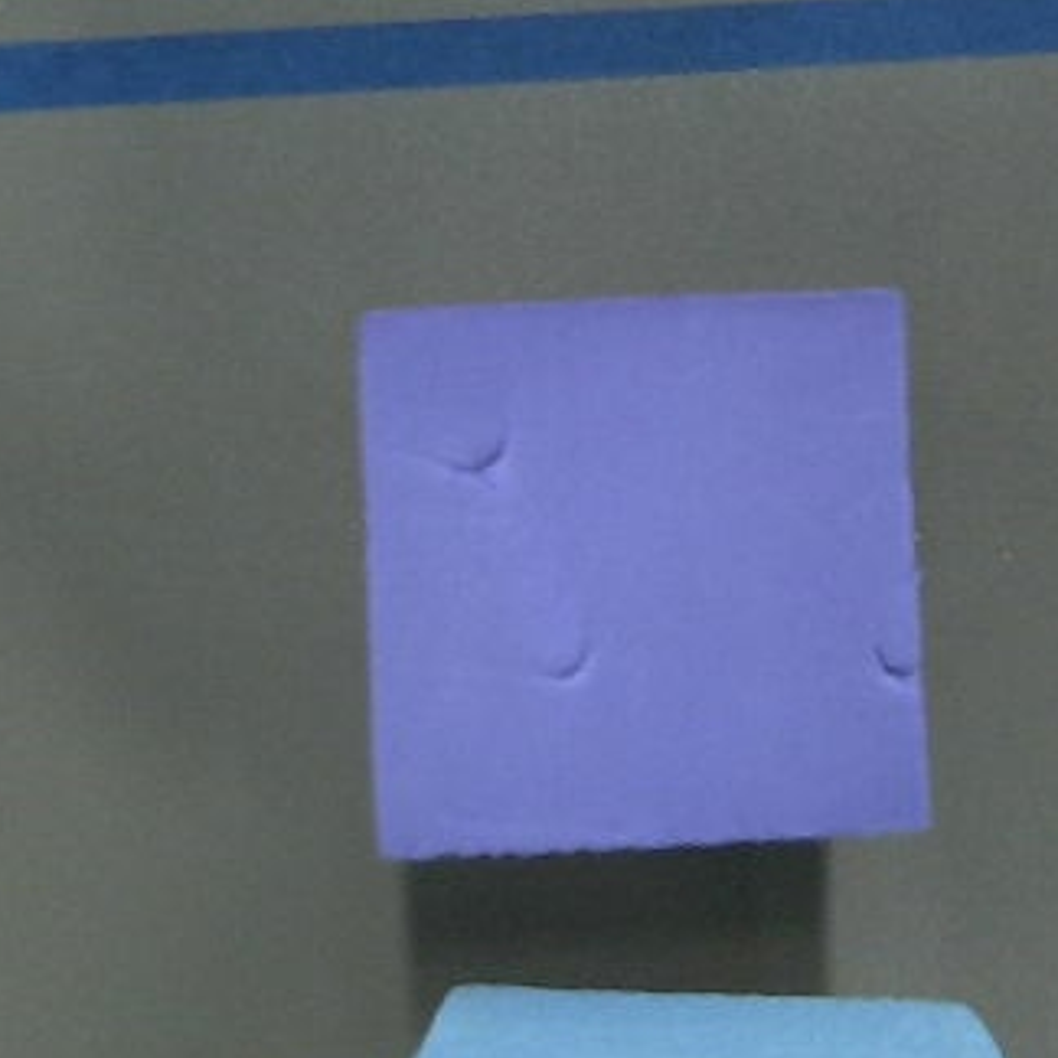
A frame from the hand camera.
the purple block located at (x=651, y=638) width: 5.9 cm
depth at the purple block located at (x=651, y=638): 16.5 cm
